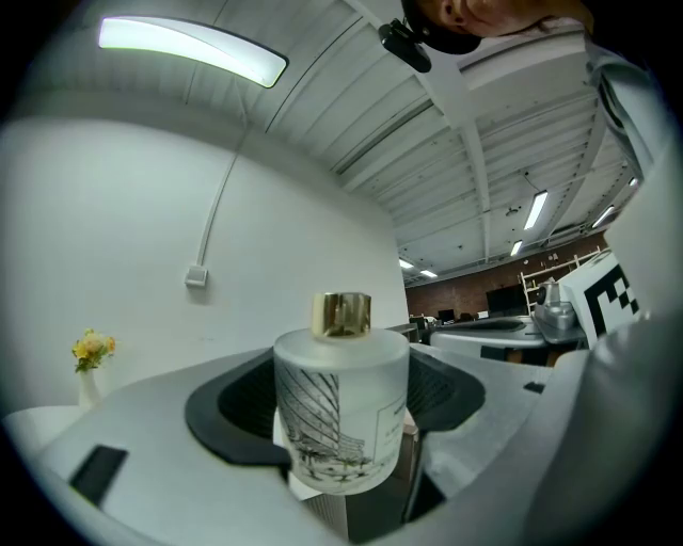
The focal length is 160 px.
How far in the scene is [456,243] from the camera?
2896 millimetres

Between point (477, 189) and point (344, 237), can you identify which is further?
point (477, 189)

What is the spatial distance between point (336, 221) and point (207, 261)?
952 mm

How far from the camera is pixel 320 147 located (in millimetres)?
1239

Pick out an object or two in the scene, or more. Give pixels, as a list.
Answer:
- small bottle [342, 411]

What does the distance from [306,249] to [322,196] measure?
0.528m

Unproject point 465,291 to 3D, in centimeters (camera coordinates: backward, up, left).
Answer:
(-368.0, -52.8, -329.0)

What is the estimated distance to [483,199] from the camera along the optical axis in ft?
5.208

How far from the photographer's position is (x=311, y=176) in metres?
1.204

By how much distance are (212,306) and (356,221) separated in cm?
130.5

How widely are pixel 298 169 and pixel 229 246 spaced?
0.847m

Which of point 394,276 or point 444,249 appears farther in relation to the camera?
point 444,249

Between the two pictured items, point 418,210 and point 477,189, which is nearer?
point 477,189

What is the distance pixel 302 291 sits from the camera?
35.54 inches

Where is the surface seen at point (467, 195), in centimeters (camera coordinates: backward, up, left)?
(-173.0, 103.0, -168.9)

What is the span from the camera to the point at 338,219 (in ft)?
4.273

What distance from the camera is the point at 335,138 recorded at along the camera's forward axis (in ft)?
3.803

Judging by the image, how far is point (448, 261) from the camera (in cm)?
366.4
